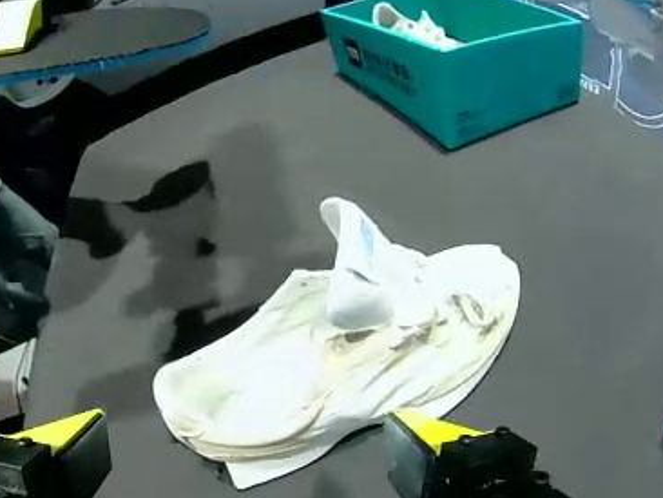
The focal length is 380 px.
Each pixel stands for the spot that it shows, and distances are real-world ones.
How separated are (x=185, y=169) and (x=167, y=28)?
46.8 centimetres

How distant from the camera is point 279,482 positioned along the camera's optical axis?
25.4cm

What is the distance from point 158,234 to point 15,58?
0.400m

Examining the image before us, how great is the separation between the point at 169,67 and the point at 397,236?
2440mm

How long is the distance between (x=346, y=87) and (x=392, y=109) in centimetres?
13.1

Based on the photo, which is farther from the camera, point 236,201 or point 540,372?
point 236,201

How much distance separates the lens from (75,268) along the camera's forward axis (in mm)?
488

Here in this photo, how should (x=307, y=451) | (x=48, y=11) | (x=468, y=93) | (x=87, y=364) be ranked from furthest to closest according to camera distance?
(x=468, y=93), (x=87, y=364), (x=307, y=451), (x=48, y=11)

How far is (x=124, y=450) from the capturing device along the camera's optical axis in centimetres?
28.4

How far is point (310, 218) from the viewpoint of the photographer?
0.450 m

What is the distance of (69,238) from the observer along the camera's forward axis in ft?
1.815

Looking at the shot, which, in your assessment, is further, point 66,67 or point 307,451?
point 307,451

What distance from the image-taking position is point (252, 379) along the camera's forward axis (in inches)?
9.37

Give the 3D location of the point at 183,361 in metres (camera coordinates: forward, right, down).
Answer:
(0.223, -0.092, 0.071)

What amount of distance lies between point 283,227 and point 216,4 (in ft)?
7.645

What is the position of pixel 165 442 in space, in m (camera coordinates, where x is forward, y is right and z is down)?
(0.286, -0.141, 0.173)

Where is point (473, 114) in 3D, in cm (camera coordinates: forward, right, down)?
(45.8, 19.2, -17.3)

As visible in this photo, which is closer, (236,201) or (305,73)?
(236,201)

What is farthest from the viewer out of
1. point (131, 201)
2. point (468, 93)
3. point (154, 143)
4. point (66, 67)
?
point (154, 143)

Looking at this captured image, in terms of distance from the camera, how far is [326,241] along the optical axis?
1.374 feet

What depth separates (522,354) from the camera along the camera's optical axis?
11.37 inches

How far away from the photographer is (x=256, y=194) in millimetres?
504

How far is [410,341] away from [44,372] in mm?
431
